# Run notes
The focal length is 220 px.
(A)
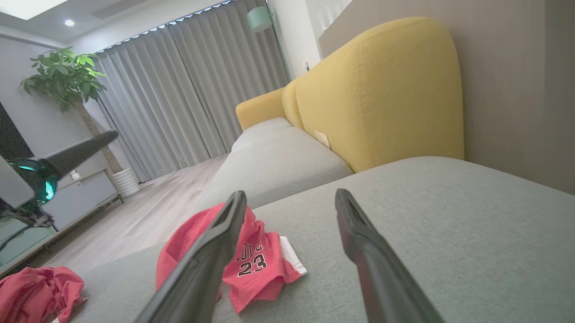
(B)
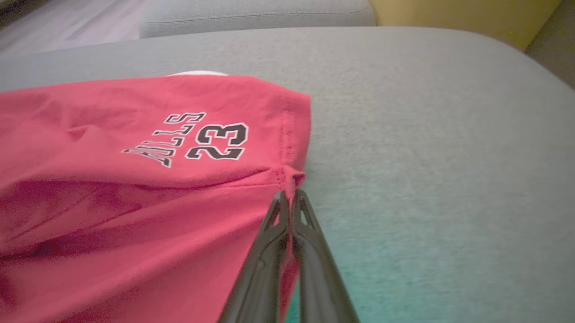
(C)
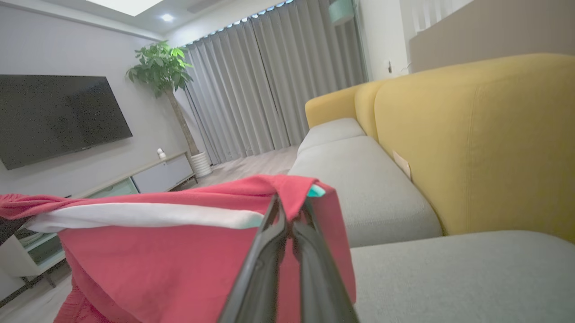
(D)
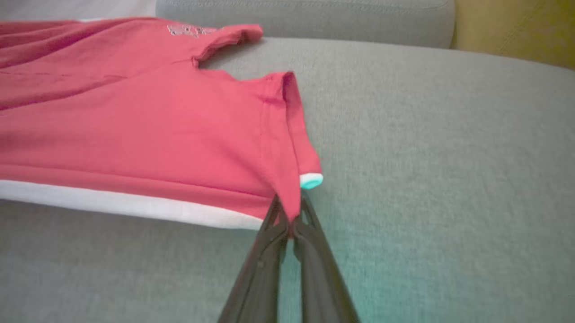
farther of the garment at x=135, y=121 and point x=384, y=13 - point x=384, y=13
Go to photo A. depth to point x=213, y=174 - 265 cm
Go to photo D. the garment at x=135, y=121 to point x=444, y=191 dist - 22 cm
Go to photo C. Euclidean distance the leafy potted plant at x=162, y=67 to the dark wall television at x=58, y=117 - 144 cm
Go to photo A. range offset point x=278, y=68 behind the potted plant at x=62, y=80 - 101 cm
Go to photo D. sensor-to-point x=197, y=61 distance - 20 cm
